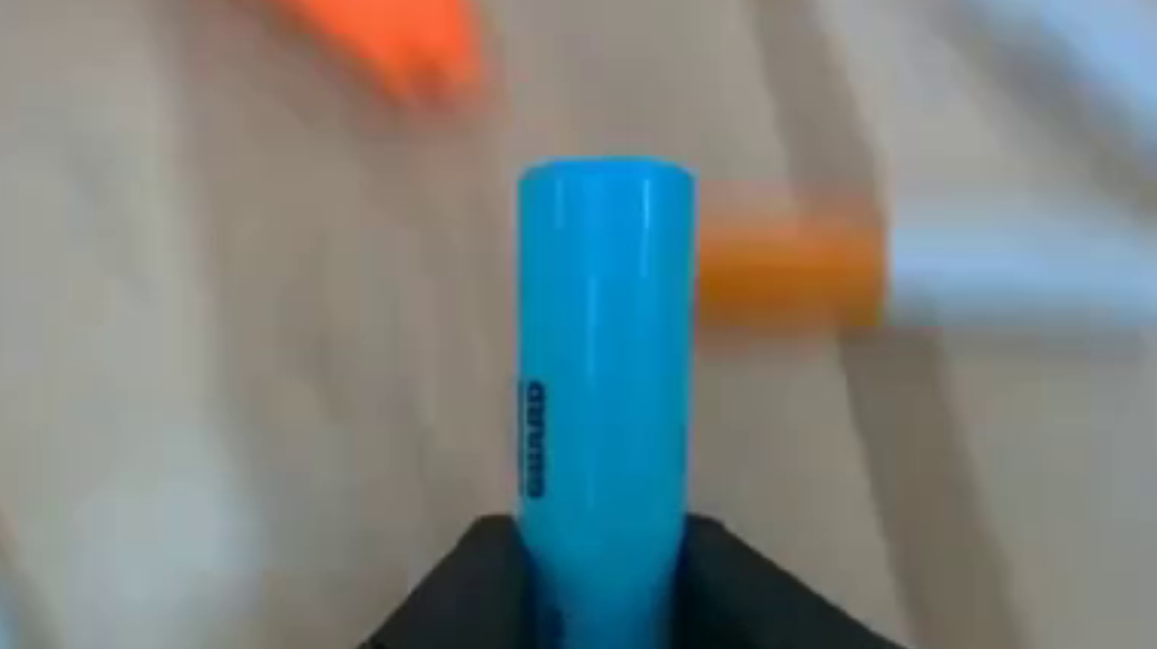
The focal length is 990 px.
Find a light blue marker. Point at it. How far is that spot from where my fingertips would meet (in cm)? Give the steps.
Where the fingertips would meet: at (603, 570), depth: about 11.0 cm
Light blue marker: at (604, 418), depth: about 9.2 cm
Ahead = object depth - fingertip depth = 9.2 - 11.0 = -1.8 cm
Right of the fingertips: about -0.2 cm
Down from the fingertips: about -1.7 cm
Straight-line distance = sqrt(ahead^2 + right^2 + down^2) = sqrt((-1.8)^2 + (-0.2)^2 + (-1.7)^2) = 2.5 cm
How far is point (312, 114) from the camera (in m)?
0.151
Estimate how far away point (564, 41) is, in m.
0.152
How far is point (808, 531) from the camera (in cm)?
14.2
